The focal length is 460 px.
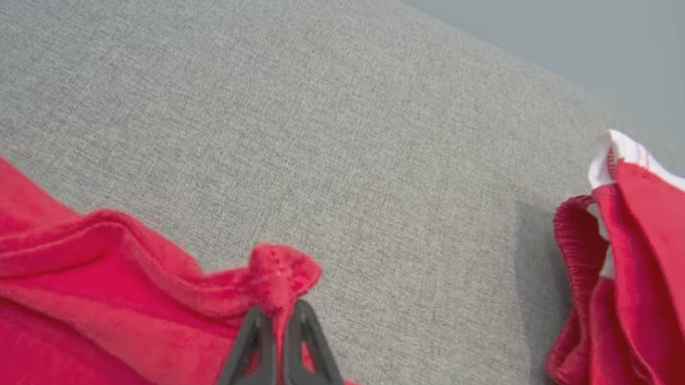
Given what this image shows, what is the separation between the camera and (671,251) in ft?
0.53

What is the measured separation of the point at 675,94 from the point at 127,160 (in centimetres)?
71.3

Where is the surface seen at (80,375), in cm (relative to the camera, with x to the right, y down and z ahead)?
(-7.2, 5.0, 11.2)

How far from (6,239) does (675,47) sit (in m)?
0.73

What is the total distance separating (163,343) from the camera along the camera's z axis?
0.363 ft

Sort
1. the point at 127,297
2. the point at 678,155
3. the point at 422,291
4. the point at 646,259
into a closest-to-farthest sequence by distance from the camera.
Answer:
the point at 127,297, the point at 646,259, the point at 422,291, the point at 678,155

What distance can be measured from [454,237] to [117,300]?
14.3 centimetres

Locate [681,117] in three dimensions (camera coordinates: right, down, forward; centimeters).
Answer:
(43.9, -9.3, 68.7)

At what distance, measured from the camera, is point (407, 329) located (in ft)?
0.56

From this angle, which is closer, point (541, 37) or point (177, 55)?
point (177, 55)

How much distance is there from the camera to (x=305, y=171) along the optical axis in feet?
0.66

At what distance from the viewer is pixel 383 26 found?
306 mm

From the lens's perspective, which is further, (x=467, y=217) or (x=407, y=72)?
(x=407, y=72)

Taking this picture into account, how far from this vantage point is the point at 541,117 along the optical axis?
29.9cm

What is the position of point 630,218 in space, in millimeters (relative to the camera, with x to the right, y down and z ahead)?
(97, 10, 172)

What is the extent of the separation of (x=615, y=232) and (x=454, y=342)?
65 millimetres

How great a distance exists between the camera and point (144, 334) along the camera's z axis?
0.11 meters

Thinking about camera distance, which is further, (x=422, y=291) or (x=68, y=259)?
(x=422, y=291)

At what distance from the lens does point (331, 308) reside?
6.49 inches

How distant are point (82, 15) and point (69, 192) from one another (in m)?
0.10

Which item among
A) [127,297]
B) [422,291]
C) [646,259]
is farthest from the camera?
[422,291]

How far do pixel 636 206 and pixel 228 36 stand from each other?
0.19 m

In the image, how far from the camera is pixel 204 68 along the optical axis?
21.8 cm
